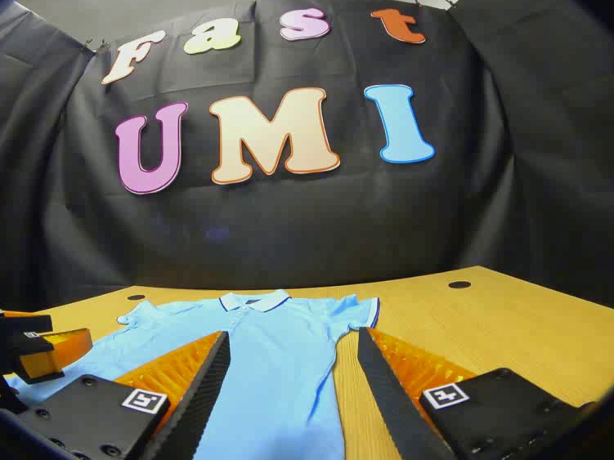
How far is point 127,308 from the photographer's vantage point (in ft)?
1.66

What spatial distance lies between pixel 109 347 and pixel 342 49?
3.555ft

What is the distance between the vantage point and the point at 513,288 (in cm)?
43.1

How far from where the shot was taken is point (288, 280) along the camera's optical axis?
725 mm

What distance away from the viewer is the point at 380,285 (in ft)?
2.13

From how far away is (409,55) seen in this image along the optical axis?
25.70 inches

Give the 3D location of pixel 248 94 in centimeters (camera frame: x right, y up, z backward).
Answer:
(-17.5, 47.0, -68.8)

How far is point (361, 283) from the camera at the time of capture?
0.69 meters

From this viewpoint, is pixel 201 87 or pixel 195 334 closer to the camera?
pixel 195 334

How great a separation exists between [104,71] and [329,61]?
983 millimetres

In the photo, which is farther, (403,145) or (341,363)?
(403,145)

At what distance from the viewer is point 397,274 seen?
2.297ft

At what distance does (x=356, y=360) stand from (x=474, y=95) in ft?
3.06

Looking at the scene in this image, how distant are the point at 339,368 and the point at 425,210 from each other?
1.793ft

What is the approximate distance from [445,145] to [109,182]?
1.08m

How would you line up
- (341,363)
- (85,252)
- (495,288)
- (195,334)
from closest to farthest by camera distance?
(341,363) → (195,334) → (495,288) → (85,252)

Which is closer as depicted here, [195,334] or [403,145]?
[195,334]

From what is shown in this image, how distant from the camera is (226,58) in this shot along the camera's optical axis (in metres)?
0.67

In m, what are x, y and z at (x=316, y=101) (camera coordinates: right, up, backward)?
(0.032, 0.425, -0.683)

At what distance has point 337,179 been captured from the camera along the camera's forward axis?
0.69 m

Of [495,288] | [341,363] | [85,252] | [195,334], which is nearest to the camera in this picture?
[341,363]

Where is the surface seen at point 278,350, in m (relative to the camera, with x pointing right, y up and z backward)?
(-0.041, -0.206, -0.352)

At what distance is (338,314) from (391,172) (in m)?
0.45
